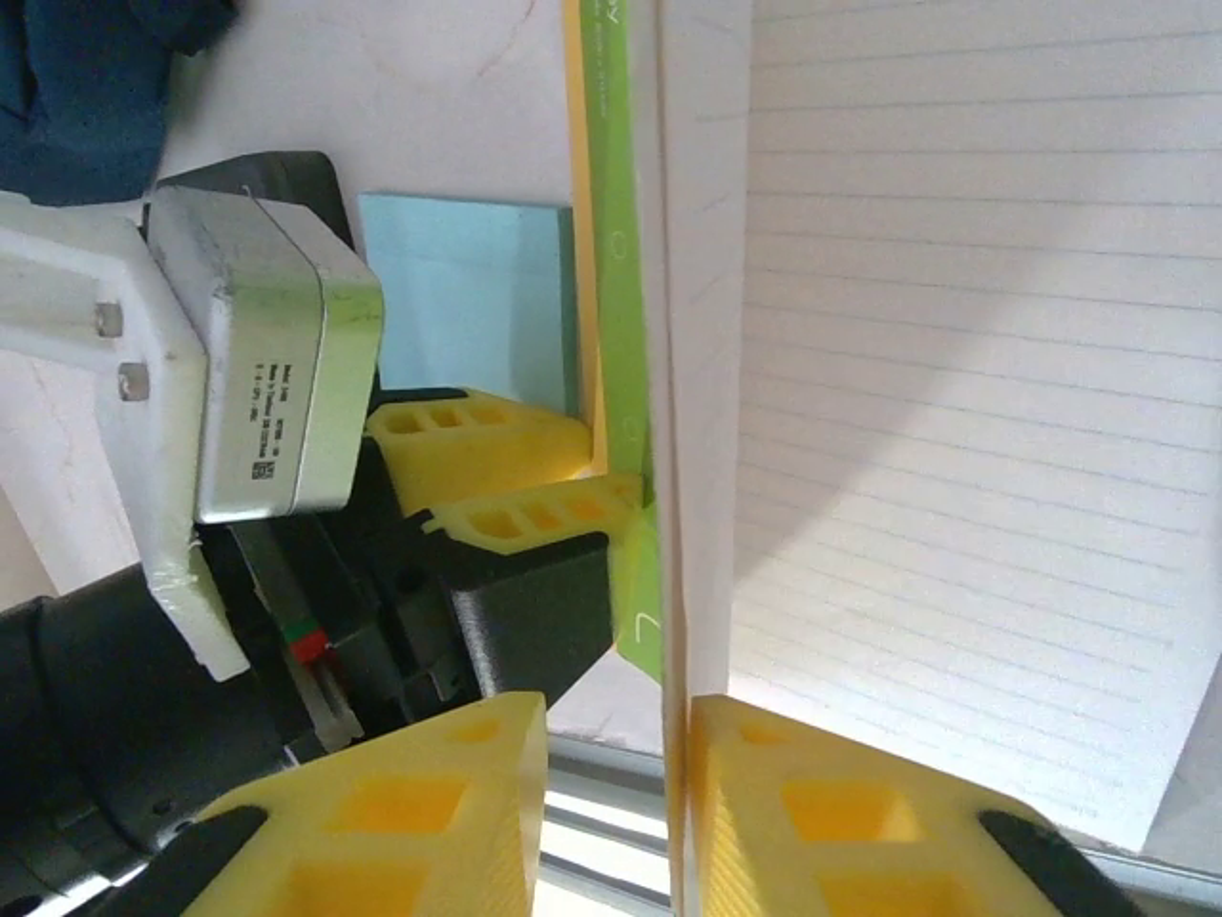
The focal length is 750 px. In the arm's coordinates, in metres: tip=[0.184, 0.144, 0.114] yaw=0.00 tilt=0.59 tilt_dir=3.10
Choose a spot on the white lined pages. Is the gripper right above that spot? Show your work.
White lined pages: pixel (955, 383)
Going straight down, the gripper lands at: (867, 446)
Error right in the picture ≈ 0.015 m
Error up in the picture ≈ 0.018 m
Picture right, in the arm's axes = (cos(yaw), sin(yaw)) = (cos(0.00), sin(0.00)) = (1.000, 0.000)
Picture up, in the arm's axes = (-sin(yaw), cos(yaw)) = (0.000, 1.000)
Move = error right × picture right + error up × picture up = 0.015 × (1.000, 0.000) + 0.018 × (0.000, 1.000) = (0.015, 0.018) m
New position = tip + move = (0.184, 0.144) + (0.015, 0.018) = (0.199, 0.162) m
Length of the move = √(0.015² + 0.018²) = 0.023 m
Lined up (within 0.02 m)? 0.023 ≥ 0.02, so no
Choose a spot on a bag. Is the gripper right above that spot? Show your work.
Bag: pixel (75, 77)
Going straight down, the gripper lands at: (867, 446)
Error right in the picture ≈ -0.243 m
Error up in the picture ≈ 0.078 m
Picture right, in the arm's axes = (cos(yaw), sin(yaw)) = (cos(0.00), sin(0.00)) = (1.000, 0.000)
Picture up, in the arm's axes = (-sin(yaw), cos(yaw)) = (0.000, 1.000)
Move = error right × picture right + error up × picture up = -0.243 × (1.000, 0.000) + 0.078 × (0.000, 1.000) = (-0.243, 0.078) m
New position = tip + move = (0.184, 0.144) + (-0.243, 0.078) = (-0.059, 0.222) m
Length of the move = √((-0.243)² + 0.078²) = 0.255 m
Lined up (within 0.02 m)? 0.255 ≥ 0.02, so no
